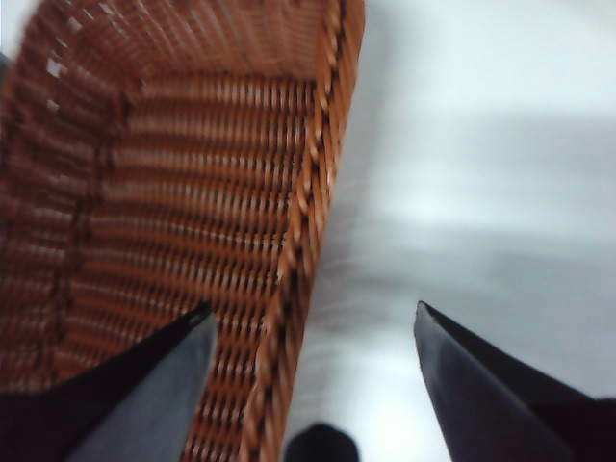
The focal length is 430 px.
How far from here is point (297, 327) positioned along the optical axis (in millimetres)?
182

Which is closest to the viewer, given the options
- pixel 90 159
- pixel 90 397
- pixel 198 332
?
pixel 90 397

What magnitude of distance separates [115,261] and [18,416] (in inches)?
8.77

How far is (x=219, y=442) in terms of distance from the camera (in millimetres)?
226

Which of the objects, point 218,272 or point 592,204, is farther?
point 218,272

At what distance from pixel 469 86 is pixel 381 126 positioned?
1.89 inches

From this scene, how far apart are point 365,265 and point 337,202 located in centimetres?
3.7

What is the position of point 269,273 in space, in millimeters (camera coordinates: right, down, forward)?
(-25, 24, 234)

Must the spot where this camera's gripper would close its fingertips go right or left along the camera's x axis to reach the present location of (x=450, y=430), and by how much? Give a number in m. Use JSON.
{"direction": "right", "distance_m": 0.033}

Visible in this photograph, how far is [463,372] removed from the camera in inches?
3.91

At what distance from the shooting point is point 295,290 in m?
0.177

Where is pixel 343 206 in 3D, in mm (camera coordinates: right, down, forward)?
(15, -13, 232)

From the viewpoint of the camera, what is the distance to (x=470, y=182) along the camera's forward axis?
0.214 meters

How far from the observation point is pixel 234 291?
0.236m

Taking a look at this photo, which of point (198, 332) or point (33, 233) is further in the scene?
point (33, 233)

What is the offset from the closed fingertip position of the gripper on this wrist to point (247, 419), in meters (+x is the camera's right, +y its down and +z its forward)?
(-0.027, 0.049, 0.038)

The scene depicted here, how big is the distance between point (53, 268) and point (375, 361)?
195mm

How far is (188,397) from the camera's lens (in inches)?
4.24

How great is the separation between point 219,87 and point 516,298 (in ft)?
0.654

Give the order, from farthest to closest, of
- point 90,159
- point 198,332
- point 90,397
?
point 90,159, point 198,332, point 90,397

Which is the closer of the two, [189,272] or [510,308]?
[510,308]

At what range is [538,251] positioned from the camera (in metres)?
0.199

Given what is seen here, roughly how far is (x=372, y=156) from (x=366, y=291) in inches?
2.84

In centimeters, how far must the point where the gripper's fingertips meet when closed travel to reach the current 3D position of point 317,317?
9.5

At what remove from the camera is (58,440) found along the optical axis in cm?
6.1

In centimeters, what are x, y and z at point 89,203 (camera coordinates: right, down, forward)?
(-14.2, -1.6, 27.3)

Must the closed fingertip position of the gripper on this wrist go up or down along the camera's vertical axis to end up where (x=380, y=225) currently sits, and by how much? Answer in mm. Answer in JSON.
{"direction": "up", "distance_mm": 28}
